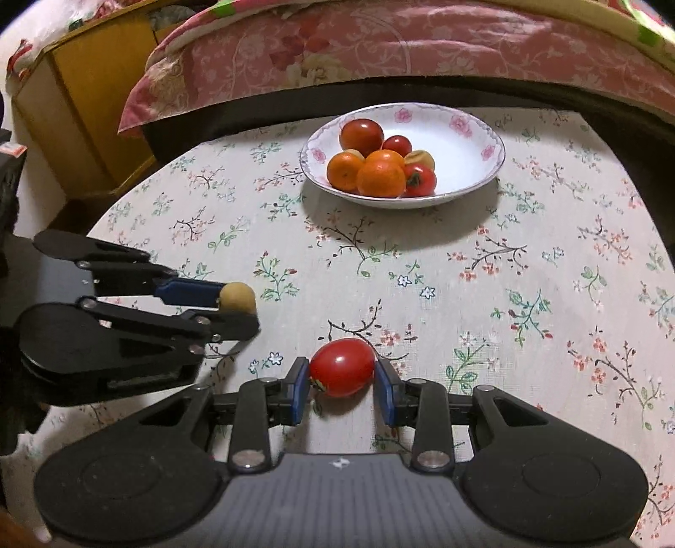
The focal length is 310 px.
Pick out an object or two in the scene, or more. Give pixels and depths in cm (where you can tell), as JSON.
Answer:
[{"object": "red tomato", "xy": [343, 368], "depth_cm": 13.3}, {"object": "yellow cabinet", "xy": [85, 97]}, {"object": "white floral-rimmed plate", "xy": [477, 127], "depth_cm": 25.6}, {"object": "pink quilt", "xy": [380, 47], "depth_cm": 27.3}]

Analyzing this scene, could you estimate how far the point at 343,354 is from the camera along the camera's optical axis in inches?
5.40

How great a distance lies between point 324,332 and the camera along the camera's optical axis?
19.4cm

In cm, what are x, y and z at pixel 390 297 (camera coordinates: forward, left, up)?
(20.0, -3.2, -0.4)

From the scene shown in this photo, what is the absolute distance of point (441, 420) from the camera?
0.07 meters

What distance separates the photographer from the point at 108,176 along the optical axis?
677 millimetres

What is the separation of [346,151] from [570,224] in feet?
0.67

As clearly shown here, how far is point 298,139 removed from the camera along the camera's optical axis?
354mm

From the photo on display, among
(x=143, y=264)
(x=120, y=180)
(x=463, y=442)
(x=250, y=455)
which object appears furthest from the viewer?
(x=120, y=180)

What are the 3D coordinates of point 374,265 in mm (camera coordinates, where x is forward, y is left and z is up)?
(218, -23, 19)

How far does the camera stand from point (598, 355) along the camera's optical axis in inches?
5.63

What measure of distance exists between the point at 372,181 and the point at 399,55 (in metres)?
0.20

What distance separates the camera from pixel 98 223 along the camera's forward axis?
0.33 m

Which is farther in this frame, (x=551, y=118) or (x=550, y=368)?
(x=551, y=118)

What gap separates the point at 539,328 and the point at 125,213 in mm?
464

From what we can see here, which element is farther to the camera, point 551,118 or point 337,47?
point 337,47

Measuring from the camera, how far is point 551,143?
26.9 cm

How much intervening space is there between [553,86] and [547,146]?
0.265ft
